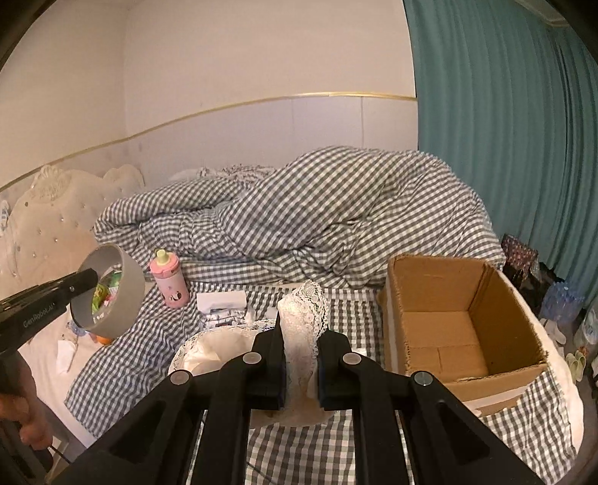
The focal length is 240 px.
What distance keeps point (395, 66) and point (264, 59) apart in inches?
29.62

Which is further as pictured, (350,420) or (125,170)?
(125,170)

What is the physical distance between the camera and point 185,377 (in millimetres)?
61

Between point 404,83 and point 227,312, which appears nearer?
point 227,312

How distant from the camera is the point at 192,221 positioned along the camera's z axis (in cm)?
64.6

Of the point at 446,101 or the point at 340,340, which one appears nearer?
the point at 340,340

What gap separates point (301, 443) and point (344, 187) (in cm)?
51.5

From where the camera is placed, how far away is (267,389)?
0.06m

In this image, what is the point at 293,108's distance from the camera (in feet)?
3.91

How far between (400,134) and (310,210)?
1.00m

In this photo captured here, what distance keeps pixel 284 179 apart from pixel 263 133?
3.012 feet

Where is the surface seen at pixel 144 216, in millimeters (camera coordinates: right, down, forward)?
(-490, -87, 629)

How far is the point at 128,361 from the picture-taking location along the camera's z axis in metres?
0.38

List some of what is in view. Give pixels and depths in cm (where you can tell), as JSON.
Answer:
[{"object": "teal curtain", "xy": [510, 130]}, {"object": "grey-and-white checked sheet", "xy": [144, 338], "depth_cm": 44.7}, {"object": "cream lace-trimmed cloth", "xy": [305, 304]}, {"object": "bunched checked duvet", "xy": [301, 209], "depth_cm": 53.8}, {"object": "open brown cardboard box", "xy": [464, 323], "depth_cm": 39.9}]

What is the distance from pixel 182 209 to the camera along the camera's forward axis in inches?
26.30

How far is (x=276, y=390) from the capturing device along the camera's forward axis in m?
0.06

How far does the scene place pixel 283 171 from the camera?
0.54 m

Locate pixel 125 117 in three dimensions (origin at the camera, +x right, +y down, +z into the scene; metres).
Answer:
(-1.399, -1.030, 1.306)
